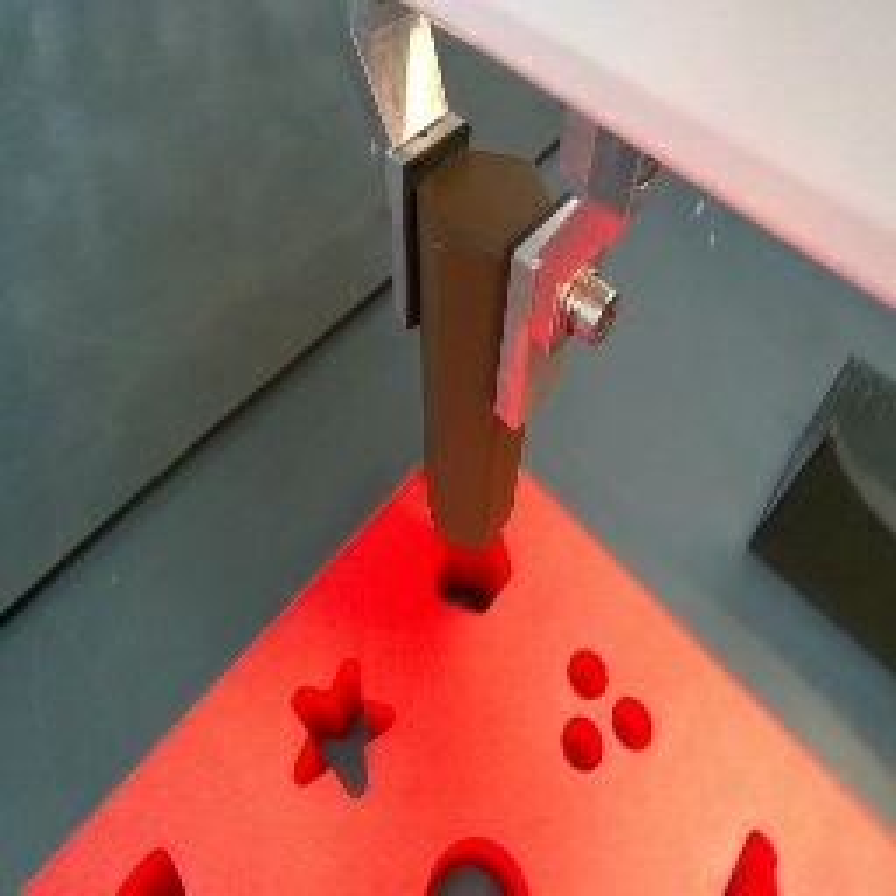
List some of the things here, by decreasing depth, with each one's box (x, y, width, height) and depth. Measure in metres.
1. black block: [752, 360, 144, 312], 0.253 m
2. red board with holes: [28, 476, 868, 420], 0.202 m

